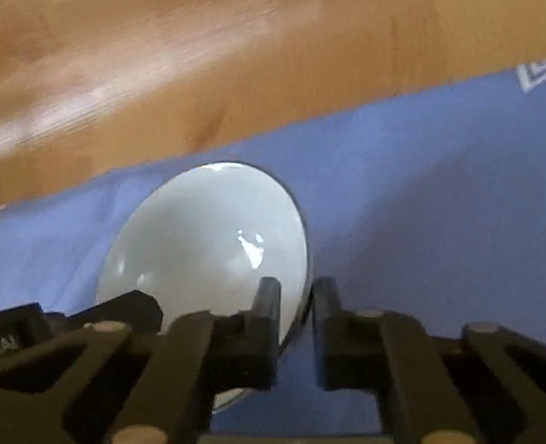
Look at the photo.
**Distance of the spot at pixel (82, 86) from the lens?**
37.6 centimeters, roughly.

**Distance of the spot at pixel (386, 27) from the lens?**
28.2 centimeters, roughly.

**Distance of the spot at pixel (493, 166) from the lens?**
20.1 centimeters, roughly.

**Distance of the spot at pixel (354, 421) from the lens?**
15.6 centimeters, roughly.

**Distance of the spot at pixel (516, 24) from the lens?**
25.4 centimeters, roughly.

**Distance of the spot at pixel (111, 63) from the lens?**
35.7 centimeters, roughly.

